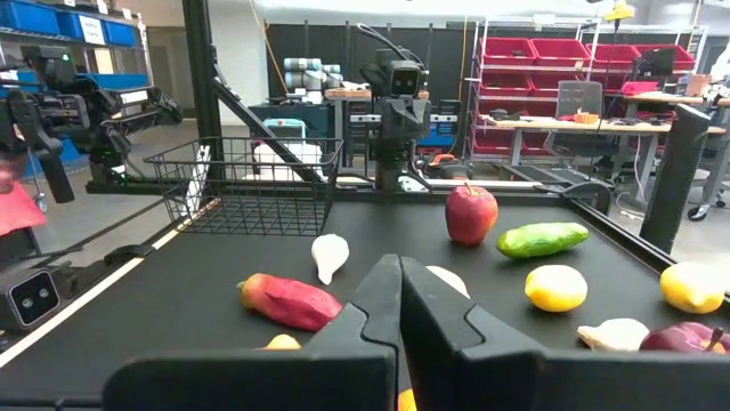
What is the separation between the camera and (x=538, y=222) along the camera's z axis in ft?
2.198

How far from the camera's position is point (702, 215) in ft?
10.005

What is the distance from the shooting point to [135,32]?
4.288m

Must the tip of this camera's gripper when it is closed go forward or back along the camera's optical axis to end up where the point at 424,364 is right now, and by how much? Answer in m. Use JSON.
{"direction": "back", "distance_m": 0.032}

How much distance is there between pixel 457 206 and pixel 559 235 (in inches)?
5.87

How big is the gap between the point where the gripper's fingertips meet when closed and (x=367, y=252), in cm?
43.7

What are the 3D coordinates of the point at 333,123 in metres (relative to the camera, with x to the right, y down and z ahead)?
(-0.233, -0.584, 2.569)

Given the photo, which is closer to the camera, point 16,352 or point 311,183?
point 16,352

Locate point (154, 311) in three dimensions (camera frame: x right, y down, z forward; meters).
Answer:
(-0.232, 0.112, 0.400)

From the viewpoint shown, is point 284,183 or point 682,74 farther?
point 682,74

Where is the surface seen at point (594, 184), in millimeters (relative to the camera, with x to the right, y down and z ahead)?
(455, -47, 735)

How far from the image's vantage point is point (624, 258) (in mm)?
532

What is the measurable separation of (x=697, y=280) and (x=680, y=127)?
5.472 ft

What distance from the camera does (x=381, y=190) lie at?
774 millimetres

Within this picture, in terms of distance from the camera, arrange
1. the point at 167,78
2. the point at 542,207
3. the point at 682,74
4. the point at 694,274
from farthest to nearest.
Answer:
the point at 167,78 → the point at 682,74 → the point at 542,207 → the point at 694,274

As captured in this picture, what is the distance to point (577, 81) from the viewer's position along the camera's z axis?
3333 mm

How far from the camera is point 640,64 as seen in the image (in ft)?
11.507

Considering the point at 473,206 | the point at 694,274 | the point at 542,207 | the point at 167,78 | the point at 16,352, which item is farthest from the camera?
the point at 167,78

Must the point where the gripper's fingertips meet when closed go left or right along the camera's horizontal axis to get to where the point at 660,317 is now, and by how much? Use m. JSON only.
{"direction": "right", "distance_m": 0.309}

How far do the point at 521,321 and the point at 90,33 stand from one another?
4.978 m

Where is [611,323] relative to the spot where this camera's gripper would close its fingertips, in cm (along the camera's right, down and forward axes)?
(21.2, 8.6, 22.4)

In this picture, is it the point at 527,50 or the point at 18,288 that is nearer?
the point at 18,288

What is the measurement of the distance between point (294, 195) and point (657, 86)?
13.718ft

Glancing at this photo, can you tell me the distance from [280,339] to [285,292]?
0.076 m

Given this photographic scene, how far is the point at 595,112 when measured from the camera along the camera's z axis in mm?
3319

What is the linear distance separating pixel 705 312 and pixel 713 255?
290.1 centimetres

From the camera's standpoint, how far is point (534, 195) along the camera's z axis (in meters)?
0.773
